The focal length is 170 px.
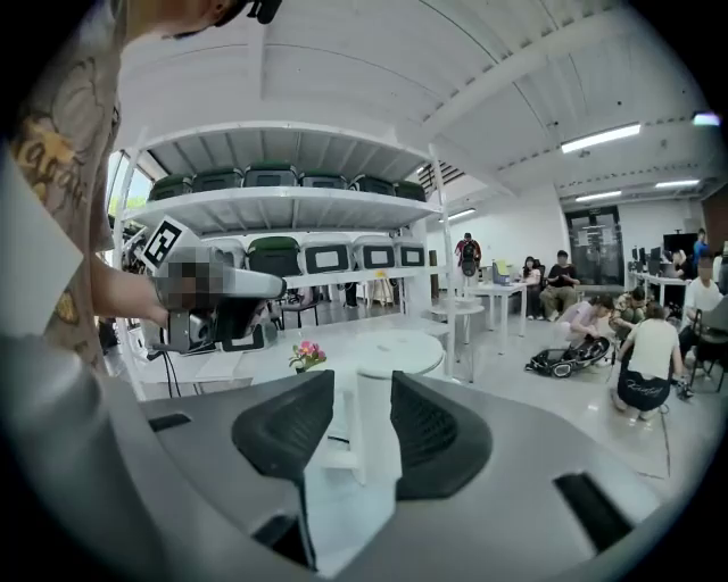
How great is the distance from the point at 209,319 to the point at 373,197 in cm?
92.2

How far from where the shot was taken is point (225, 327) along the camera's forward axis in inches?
7.64

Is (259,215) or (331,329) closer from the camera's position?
(259,215)

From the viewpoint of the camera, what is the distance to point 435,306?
154.4cm

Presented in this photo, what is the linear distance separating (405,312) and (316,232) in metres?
1.106

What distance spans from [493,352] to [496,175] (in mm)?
3406

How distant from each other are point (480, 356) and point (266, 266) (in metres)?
2.217

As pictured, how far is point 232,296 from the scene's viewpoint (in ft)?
0.530

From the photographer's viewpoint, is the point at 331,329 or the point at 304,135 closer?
the point at 304,135

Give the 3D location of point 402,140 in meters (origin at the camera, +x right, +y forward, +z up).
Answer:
(0.412, 1.551, 1.656)

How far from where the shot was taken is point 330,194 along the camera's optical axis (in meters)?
0.781

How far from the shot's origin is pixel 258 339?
845 millimetres

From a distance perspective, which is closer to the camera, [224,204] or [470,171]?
[224,204]

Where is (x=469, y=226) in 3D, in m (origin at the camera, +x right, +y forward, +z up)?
(2.913, 4.244, 1.724)

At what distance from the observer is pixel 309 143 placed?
0.865 meters

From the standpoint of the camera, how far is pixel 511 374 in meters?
1.237

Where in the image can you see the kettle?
[393, 354]

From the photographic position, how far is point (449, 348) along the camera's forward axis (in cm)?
118.5
